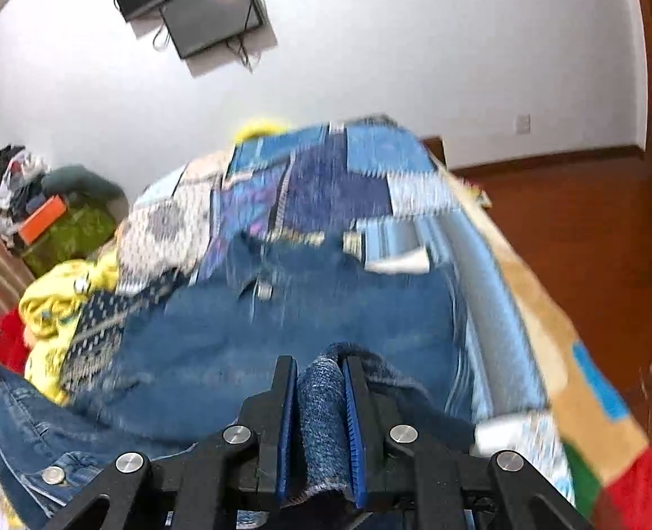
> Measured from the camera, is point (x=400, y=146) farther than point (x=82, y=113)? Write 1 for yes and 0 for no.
0
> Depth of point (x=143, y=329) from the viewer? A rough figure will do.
18 inches
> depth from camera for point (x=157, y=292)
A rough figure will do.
24 inches
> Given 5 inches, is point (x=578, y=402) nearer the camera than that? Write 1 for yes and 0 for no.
0
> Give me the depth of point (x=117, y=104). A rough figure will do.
53 inches
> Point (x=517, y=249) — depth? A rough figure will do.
45 inches
